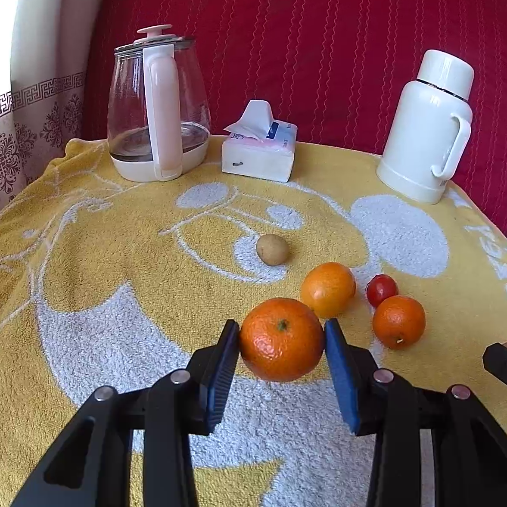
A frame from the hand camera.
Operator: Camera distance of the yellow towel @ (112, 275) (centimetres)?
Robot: Around 18.8cm
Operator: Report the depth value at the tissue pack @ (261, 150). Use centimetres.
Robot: Around 31.5cm
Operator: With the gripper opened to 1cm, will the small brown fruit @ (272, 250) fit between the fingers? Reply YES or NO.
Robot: NO
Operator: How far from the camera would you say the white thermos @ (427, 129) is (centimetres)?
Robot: Around 30.6cm
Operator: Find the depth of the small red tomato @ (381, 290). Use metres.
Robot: Around 0.198m
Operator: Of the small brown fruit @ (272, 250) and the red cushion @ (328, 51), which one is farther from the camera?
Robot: The red cushion
